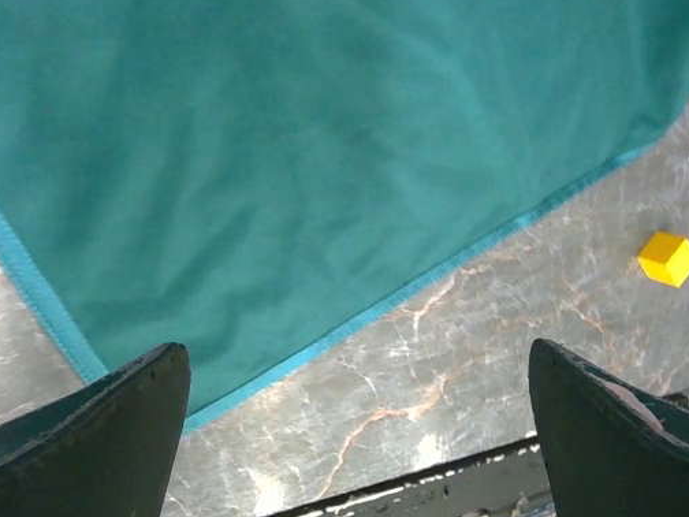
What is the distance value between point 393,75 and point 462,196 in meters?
0.08

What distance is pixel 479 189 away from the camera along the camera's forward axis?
341mm

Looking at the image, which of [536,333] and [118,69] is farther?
[536,333]

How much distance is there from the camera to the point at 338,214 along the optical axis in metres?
0.31

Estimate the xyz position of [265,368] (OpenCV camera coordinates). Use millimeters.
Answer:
(-41, 58, 310)

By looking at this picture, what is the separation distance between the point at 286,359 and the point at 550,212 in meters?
0.19

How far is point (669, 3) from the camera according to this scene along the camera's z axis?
1.198 feet

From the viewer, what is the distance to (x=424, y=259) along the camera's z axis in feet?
1.10

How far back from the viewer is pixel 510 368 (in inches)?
15.34

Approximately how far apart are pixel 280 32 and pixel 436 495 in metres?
0.30

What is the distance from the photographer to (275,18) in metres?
0.27

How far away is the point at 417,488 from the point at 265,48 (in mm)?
282

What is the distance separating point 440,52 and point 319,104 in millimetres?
73

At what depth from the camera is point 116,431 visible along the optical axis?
0.347 ft

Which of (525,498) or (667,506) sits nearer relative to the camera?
(667,506)

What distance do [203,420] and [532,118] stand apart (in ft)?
0.82

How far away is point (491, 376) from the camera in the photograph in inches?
15.13

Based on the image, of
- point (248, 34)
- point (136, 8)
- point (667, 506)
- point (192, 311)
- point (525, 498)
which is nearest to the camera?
point (667, 506)

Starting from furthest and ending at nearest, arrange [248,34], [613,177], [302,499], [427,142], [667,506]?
[613,177] > [302,499] > [427,142] > [248,34] > [667,506]

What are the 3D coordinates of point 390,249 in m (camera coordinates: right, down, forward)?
(0.025, -0.005, 0.325)

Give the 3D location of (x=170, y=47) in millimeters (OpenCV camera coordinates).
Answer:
(-73, -89, 254)

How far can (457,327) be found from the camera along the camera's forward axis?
1.185 feet

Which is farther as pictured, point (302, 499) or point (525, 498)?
point (525, 498)
